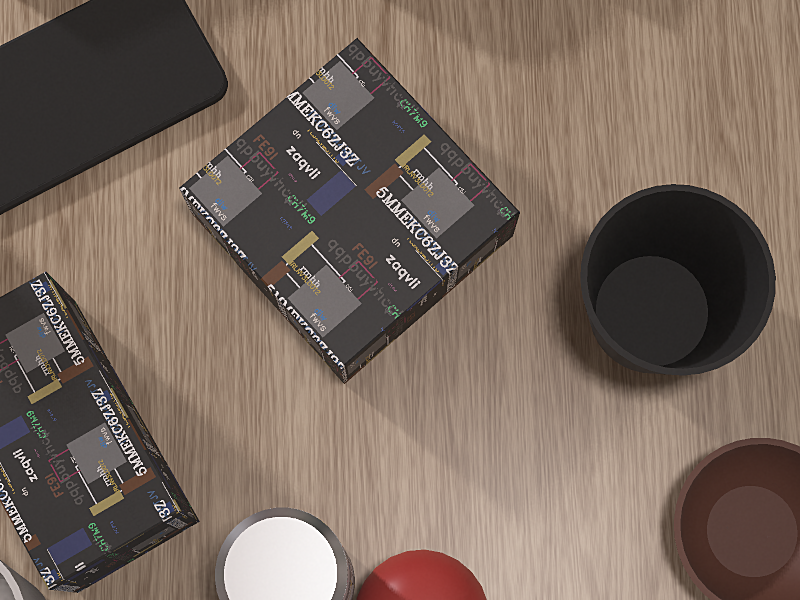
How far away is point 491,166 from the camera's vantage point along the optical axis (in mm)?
825

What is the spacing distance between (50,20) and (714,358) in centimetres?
37.1

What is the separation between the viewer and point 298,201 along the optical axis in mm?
770

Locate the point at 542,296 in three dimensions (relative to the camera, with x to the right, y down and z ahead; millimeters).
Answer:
(70, -2, 812)

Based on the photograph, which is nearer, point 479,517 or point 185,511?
point 185,511

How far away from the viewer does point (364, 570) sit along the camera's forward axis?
0.786m

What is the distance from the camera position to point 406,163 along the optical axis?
30.46 inches

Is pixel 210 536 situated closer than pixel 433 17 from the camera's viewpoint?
Yes

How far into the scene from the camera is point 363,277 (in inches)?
30.03

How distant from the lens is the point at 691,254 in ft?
2.611

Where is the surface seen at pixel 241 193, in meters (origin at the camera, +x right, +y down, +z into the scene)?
(-0.074, -0.050, 0.771)

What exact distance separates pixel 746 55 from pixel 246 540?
37.1 cm

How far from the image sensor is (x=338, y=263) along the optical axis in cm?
76.4

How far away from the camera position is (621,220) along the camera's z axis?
75.3 centimetres

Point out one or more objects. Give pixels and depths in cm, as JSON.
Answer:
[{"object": "cup", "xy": [677, 281], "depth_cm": 81.0}]

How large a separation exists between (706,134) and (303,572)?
32.4 centimetres

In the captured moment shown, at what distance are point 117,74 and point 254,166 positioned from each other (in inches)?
4.06

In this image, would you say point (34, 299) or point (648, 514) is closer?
point (34, 299)
